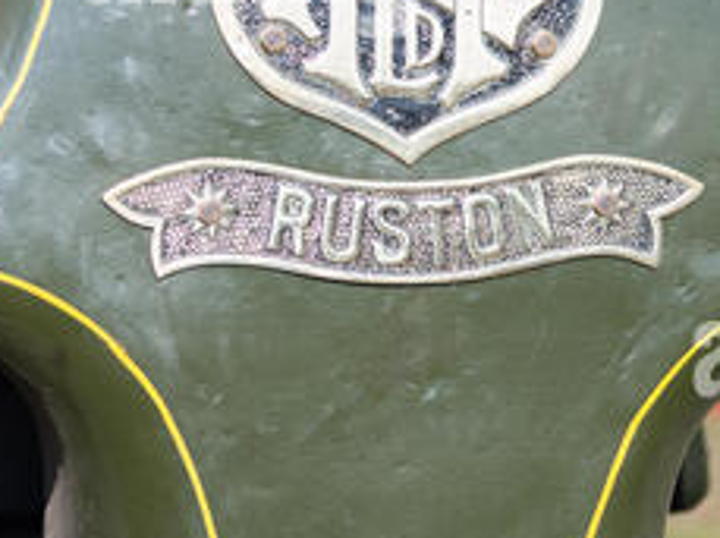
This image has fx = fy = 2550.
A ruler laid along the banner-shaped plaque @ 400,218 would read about 31 cm.
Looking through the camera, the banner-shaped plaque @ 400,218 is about 135 cm away.
